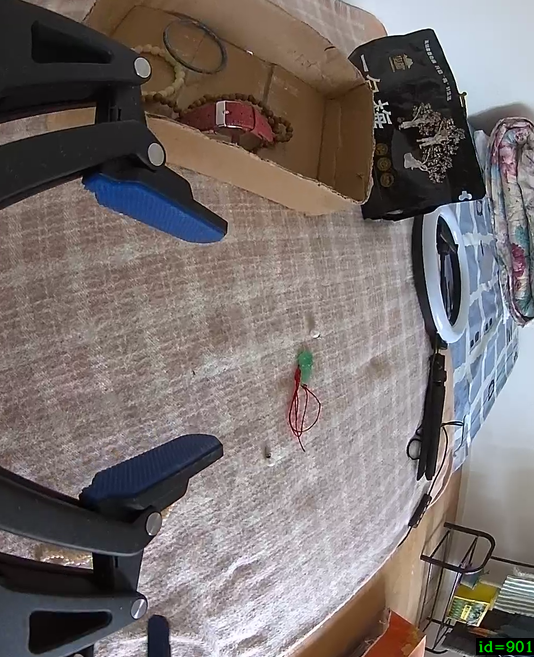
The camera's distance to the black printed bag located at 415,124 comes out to 10.9 inches.
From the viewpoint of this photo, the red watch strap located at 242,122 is 6.7 inches away.
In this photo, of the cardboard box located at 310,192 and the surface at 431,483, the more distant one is the surface at 431,483.
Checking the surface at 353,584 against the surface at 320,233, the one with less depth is the surface at 320,233.
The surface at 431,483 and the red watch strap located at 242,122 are 24.8 inches apart.
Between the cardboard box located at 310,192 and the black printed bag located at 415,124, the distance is 7.1 inches.
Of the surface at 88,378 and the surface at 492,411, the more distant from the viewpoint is the surface at 492,411.
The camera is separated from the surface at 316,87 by 11.1 inches.
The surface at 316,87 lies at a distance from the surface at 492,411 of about 69.9 inches.
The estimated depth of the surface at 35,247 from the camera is 6.2 inches.
